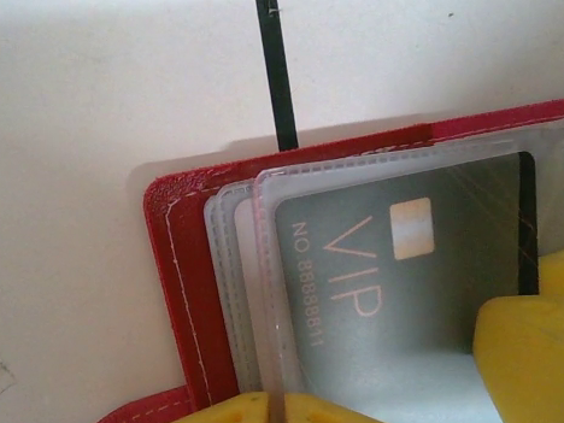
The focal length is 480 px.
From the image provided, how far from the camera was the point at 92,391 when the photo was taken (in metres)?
0.088

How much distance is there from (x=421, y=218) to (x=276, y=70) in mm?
39

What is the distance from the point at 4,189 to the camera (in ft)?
0.259

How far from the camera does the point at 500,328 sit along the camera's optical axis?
0.088m

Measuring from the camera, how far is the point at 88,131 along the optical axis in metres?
0.081

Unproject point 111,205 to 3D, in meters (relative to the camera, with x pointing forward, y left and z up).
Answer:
(0.084, 0.030, 0.001)

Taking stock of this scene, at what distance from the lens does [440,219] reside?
0.094 meters

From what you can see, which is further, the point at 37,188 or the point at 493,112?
the point at 493,112

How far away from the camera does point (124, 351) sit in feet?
0.290

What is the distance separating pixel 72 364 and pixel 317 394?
47 mm

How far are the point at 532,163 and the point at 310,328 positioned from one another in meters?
0.057

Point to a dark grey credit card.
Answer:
(404, 275)

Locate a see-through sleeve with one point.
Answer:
(269, 251)

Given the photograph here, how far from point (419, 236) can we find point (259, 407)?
4.4cm

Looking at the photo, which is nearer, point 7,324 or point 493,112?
point 7,324

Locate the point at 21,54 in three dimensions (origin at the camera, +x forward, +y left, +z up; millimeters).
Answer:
(77, 42, 25)

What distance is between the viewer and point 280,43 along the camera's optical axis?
8.9 centimetres

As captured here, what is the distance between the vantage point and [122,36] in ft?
0.266
